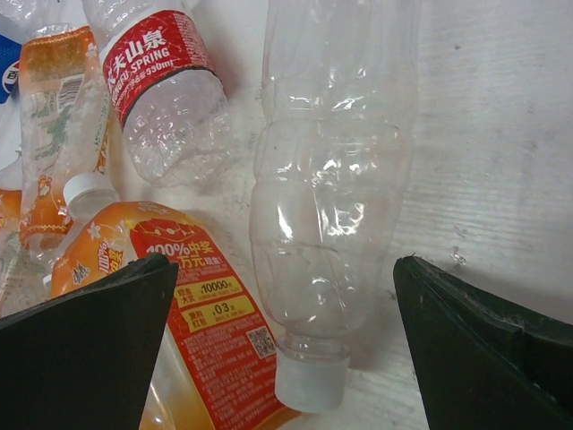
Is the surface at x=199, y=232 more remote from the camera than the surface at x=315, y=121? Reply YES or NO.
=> YES
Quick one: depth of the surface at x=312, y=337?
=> 0.16 m or so.
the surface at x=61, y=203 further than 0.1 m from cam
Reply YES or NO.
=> YES
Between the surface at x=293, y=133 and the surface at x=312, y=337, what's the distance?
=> 0.08 m
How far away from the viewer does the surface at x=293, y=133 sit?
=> 0.15 m from the camera.
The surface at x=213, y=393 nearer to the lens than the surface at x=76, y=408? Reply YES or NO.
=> NO
